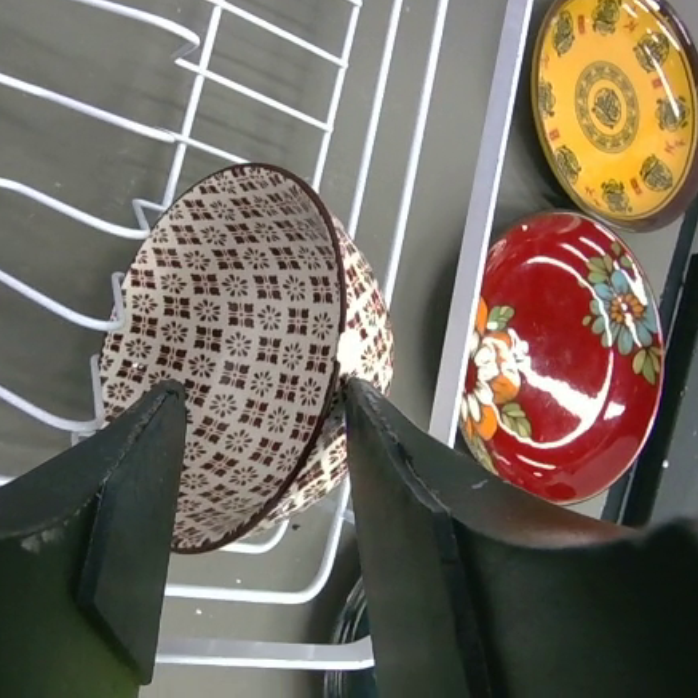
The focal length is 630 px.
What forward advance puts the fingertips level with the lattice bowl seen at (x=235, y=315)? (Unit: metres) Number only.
0.055
